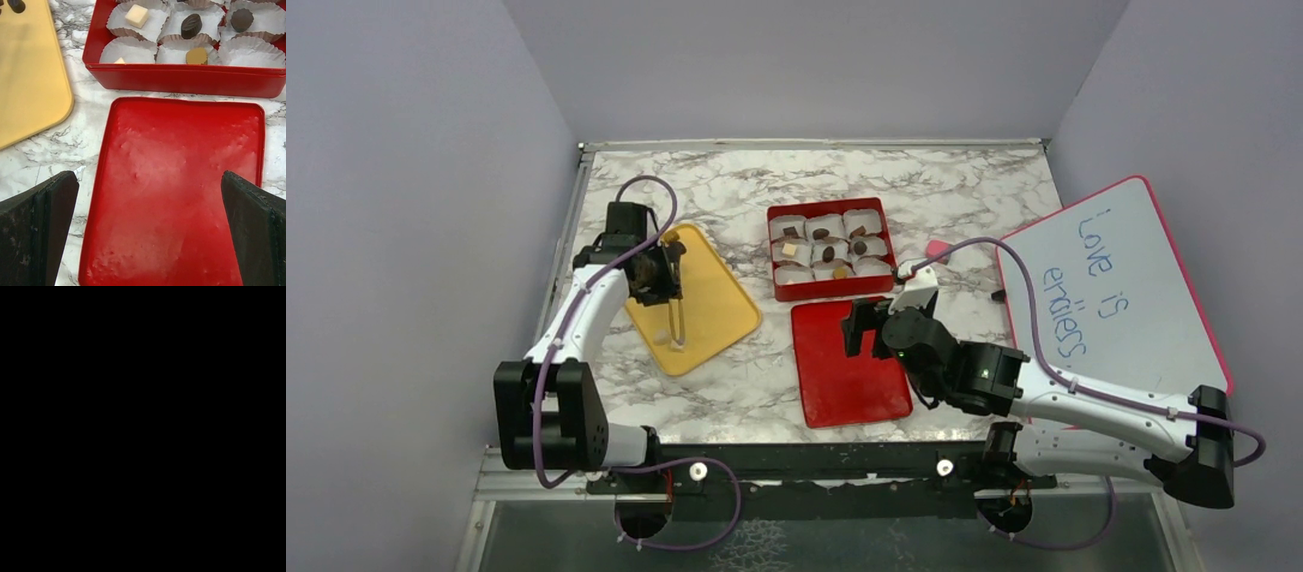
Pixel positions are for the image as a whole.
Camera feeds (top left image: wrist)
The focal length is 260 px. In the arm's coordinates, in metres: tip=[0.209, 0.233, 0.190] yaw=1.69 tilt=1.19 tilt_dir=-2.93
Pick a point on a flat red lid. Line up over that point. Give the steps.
Flat red lid: pixel (183, 179)
Where the gripper would land: (185, 202)
Gap right in the image ≈ -0.002 m
Gap up in the image ≈ 0.028 m
Image right, in the arm's axes = (cos(yaw), sin(yaw)) = (cos(1.69), sin(1.69)) = (-0.119, 0.993)
Image up, in the arm's axes = (-sin(yaw), cos(yaw)) = (-0.993, -0.119)
Move = gap right * image right + gap up * image up = -0.002 * (-0.119, 0.993) + 0.028 * (-0.993, -0.119) = (-0.028, -0.005) m
Target = tip + move = (0.209, 0.233) + (-0.028, -0.005) = (0.181, 0.228) m
Length of the move = sqrt((-0.028)^2 + (-0.005)^2) = 0.028 m
Lined up already (within 0.02 m)? 0.028 >= 0.02, so no
